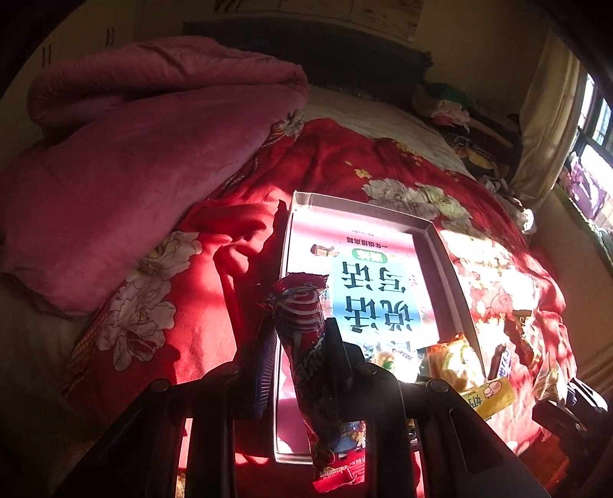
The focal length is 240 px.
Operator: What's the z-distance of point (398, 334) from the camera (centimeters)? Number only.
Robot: 23.4
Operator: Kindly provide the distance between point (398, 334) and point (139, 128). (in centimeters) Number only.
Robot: 44.2
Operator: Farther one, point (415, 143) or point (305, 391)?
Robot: point (415, 143)
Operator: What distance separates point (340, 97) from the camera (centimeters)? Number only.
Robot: 121.5
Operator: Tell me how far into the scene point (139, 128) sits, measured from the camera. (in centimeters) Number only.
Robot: 24.7
